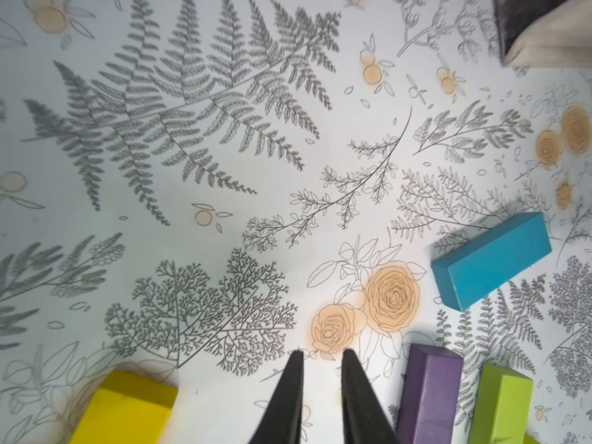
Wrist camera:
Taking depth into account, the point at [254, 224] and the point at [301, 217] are 2.5 centimeters apart.
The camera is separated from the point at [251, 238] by 13.3 centimeters.
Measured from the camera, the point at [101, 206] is 12.0 centimeters away.
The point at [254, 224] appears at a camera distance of 13.3 centimeters.
